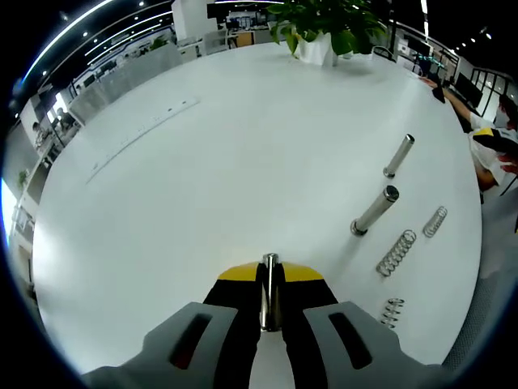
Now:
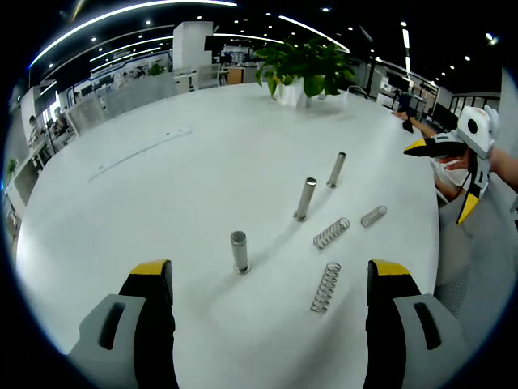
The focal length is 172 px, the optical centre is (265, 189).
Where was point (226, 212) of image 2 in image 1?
[255, 227]
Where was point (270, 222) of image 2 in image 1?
[320, 240]
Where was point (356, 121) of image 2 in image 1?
[390, 85]
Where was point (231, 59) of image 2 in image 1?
[239, 24]
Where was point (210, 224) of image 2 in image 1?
[233, 248]
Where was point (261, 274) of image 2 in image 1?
hidden
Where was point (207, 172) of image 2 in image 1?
[222, 159]
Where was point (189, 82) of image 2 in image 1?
[196, 50]
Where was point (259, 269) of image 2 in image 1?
hidden
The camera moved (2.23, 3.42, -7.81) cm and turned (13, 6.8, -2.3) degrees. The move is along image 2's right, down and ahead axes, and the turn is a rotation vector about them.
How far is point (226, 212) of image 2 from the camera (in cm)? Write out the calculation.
In image 1: (255, 227)
Lens distortion: small
With the camera's turn undone = (255, 227) rotated by (-13, -6.8, 2.3) degrees = (230, 271)
Shift in y = 271 - 212 = 59 px
Pixels from centre = 271 - 189 = 82 px
Depth = (focal length * move down - pixels from centre * move ahead) / shift = (172 * 3.42 - 82 * (-7.81)) / 59 = (588.24 - (-640.42)) / 59 = 1228.66 / 59 = 20.8 cm
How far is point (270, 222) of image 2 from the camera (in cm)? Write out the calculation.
In image 1: (320, 240)
Lens distortion: small
With the camera's turn undone = (320, 240) rotated by (-13, -6.8, 2.3) degrees = (299, 286)
Shift in y = 286 - 222 = 64 px
Pixels from centre = 286 - 189 = 97 px
Depth = (focal length * move down - pixels from centre * move ahead) / shift = (172 * 3.42 - 97 * (-7.81)) / 64 = (588.24 - (-757.57)) / 64 = 1345.81 / 64 = 21.0 cm
